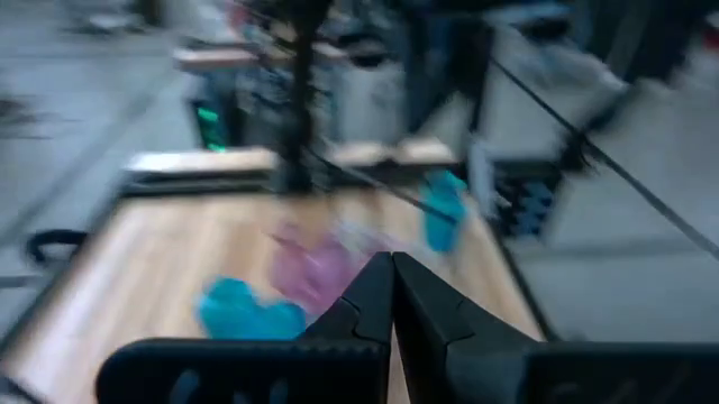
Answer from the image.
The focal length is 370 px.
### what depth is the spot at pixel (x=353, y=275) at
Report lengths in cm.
43.8 cm

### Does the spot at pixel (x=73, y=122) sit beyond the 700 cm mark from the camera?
no

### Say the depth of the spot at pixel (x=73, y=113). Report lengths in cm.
313.1 cm

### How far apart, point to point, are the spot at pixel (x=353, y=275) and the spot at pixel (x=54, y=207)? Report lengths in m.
2.481 m

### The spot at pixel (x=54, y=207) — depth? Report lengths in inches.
83.9 in

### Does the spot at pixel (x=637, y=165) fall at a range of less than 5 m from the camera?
yes

